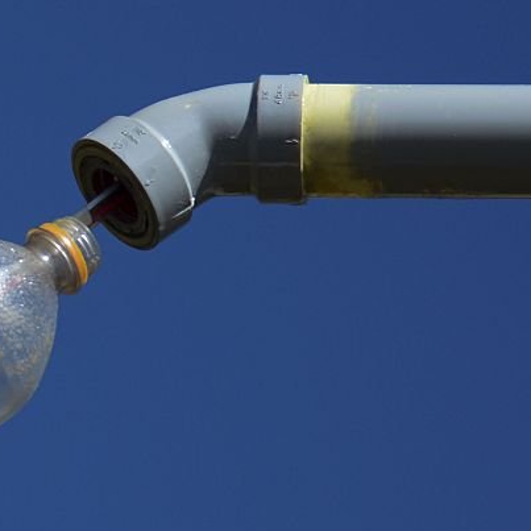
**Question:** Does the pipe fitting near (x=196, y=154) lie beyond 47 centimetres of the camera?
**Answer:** yep

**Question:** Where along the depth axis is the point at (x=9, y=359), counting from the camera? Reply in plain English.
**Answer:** Its depth is about 137.2 centimetres.

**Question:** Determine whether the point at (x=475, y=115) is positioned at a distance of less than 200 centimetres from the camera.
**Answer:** yep

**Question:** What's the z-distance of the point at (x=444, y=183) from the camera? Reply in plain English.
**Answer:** About 105.5 centimetres.

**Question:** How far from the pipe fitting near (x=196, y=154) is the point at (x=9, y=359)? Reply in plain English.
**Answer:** It comes to 25.0 centimetres.

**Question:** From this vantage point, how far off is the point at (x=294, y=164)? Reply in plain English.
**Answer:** Looks like 109.7 centimetres.

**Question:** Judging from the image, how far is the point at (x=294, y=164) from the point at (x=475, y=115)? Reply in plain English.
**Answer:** They're about 7.6 centimetres apart.

